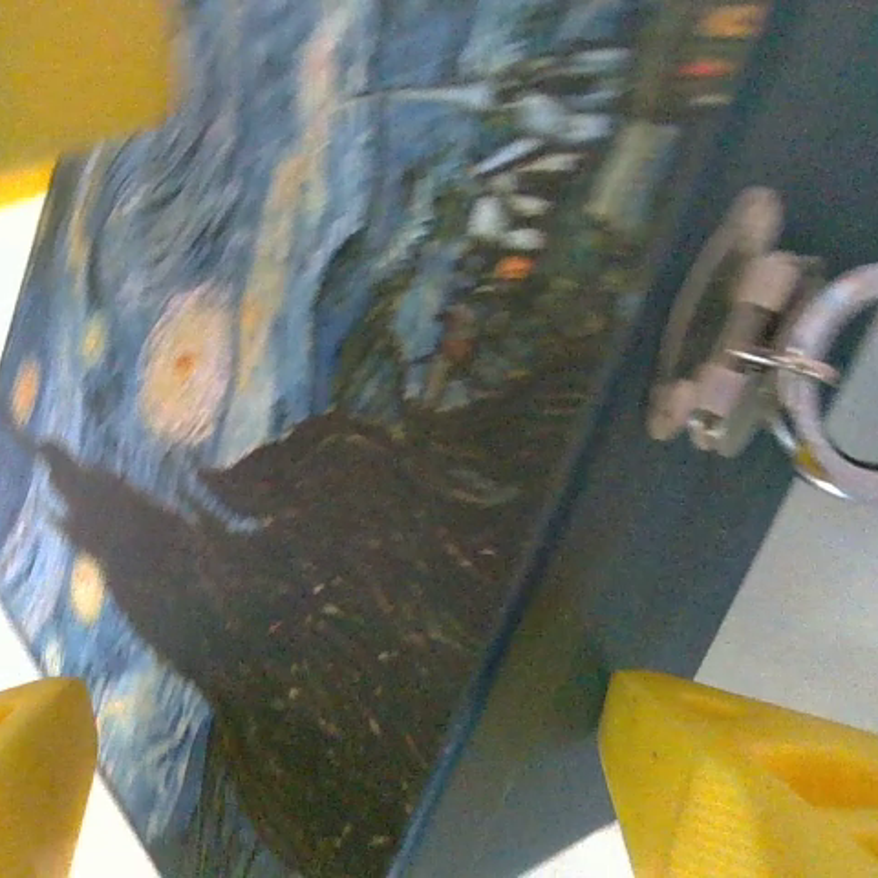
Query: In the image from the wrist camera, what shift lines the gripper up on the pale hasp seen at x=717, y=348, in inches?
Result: Shift it 1.4 inches right and 2.0 inches up.
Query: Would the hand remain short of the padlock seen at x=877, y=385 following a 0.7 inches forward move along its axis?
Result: yes
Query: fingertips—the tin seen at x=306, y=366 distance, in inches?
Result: Around 1.8 inches to the tin seen at x=306, y=366.
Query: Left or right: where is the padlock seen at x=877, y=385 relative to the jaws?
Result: Right!
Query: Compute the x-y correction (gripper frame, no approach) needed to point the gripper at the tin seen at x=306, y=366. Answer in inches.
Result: Go 0.2 inches left and 1.7 inches up.
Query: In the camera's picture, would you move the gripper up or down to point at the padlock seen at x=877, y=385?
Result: Should be up.
